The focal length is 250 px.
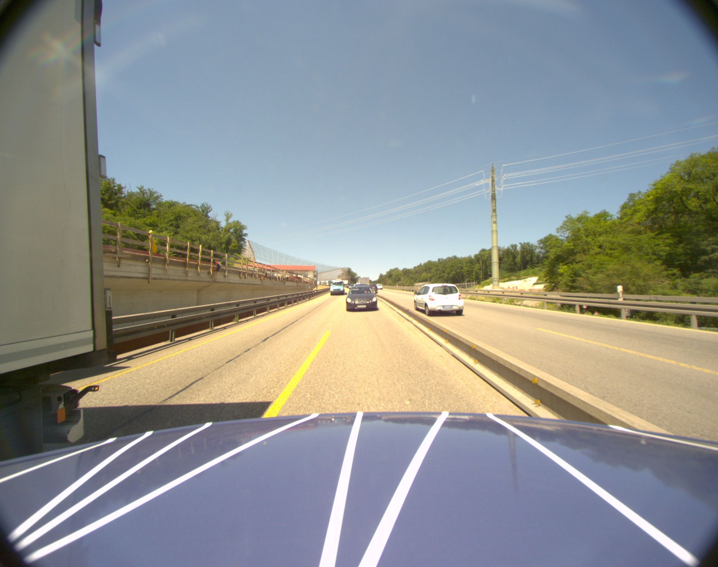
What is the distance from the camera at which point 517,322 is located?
969cm

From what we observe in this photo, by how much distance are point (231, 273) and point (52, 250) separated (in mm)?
20461

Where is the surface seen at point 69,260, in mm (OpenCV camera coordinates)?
(-2035, -183, 1764)

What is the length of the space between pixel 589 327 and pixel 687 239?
203 feet

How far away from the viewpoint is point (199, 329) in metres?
10.0

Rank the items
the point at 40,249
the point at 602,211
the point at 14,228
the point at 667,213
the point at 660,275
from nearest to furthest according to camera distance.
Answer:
the point at 14,228 < the point at 40,249 < the point at 660,275 < the point at 667,213 < the point at 602,211

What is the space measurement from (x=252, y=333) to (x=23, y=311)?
809 centimetres

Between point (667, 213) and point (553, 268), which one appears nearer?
point (667, 213)

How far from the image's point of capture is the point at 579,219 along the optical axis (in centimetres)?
5990

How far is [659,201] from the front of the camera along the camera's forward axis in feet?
184

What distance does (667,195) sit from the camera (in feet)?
162

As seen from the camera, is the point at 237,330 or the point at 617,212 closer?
the point at 237,330

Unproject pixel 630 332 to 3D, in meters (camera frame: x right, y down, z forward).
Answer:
(7.88, 1.35, 7.37)

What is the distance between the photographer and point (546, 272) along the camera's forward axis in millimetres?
73871

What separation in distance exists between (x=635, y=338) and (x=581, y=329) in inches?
55.7

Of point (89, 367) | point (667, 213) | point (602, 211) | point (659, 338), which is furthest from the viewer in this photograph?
point (602, 211)

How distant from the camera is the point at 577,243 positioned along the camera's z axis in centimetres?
5935

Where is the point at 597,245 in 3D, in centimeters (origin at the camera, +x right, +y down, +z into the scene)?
(5408, -940, 5755)

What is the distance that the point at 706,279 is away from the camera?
31.3 meters

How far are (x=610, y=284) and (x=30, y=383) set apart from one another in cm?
5827

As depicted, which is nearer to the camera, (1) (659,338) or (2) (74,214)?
(2) (74,214)

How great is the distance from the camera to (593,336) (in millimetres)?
7094

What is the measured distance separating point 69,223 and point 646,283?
189 ft
